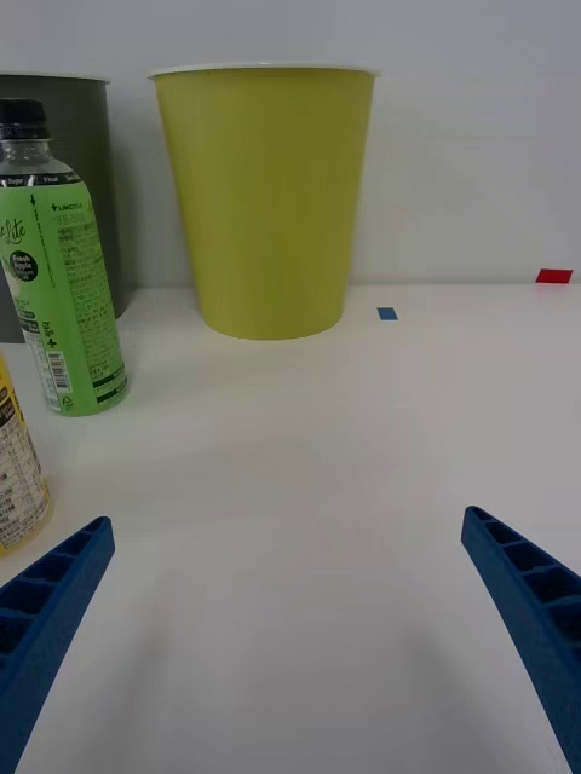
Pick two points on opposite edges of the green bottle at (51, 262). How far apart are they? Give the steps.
Real span ~ 20.2 cm
Edge pixels: (19, 99), (82, 413)
Span in the image = sqrt((82 - 19)**2 + (413 - 99)**2) = 320 px
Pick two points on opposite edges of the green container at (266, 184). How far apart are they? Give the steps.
Real span ~ 22.5 cm
Edge pixels: (263, 65), (263, 338)
Span in the image = 338 - 65 = 273 px
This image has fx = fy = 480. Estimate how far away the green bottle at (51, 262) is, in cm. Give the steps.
Distance = focal length * real span / span in the image = 480 * 20.2 / 320 = 30.3 cm
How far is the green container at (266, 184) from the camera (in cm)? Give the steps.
Distance = focal length * real span / span in the image = 480 * 22.5 / 273 = 39.6 cm
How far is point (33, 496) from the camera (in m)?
0.246
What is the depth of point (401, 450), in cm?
32.0
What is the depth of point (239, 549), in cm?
24.8
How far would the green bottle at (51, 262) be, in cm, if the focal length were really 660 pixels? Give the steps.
Distance = focal length * real span / span in the image = 660 * 20.2 / 320 = 41.7 cm
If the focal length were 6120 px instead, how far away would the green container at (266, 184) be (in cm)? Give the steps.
Distance = focal length * real span / span in the image = 6120 * 22.5 / 273 = 504.4 cm
